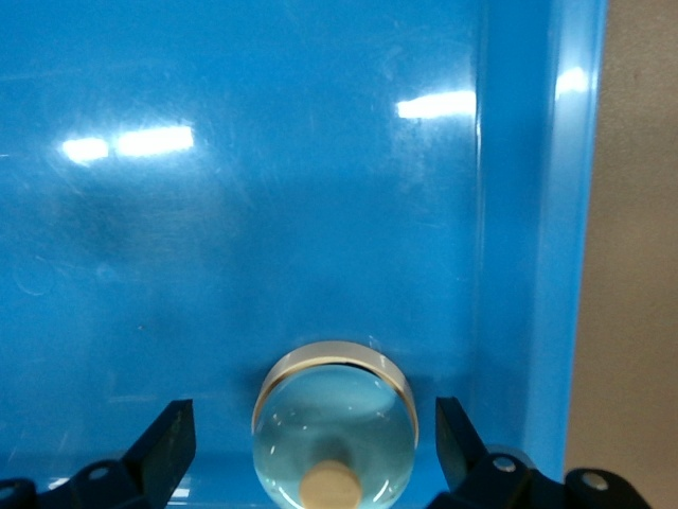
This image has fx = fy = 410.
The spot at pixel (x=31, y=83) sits 0.145 metres from the camera.
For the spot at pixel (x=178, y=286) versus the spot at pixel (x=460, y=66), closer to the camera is the spot at pixel (x=460, y=66).
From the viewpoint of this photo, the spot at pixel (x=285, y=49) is 0.138 metres away.
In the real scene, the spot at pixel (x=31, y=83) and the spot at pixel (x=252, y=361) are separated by 0.130 metres, point to point.
